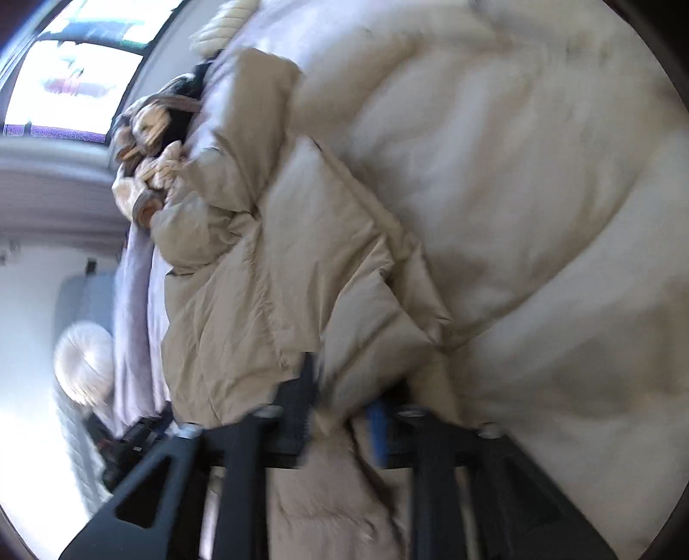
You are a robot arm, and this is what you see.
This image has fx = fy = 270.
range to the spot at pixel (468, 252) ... 102 millimeters
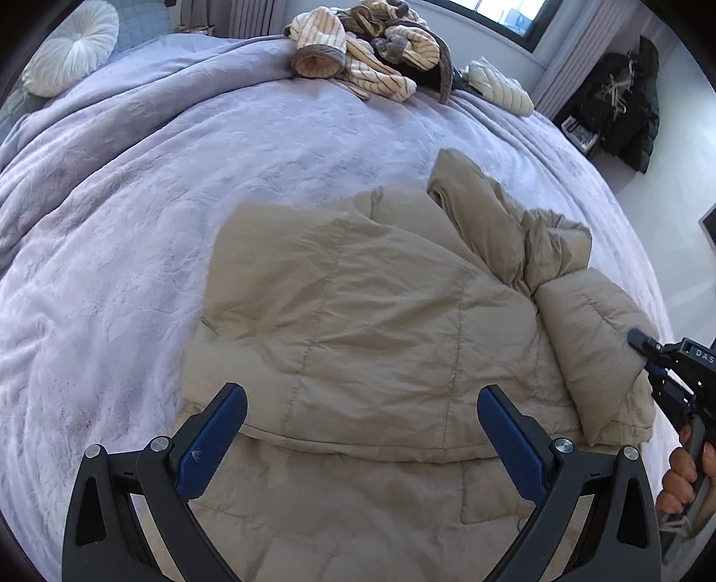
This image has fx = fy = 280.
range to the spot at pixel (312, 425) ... 157 millimeters
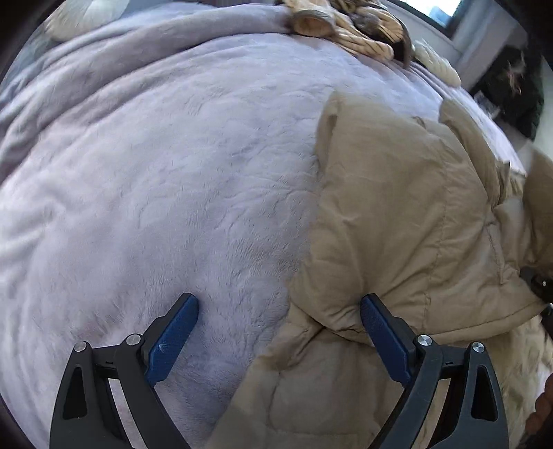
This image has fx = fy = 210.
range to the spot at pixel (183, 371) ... 96 millimeters
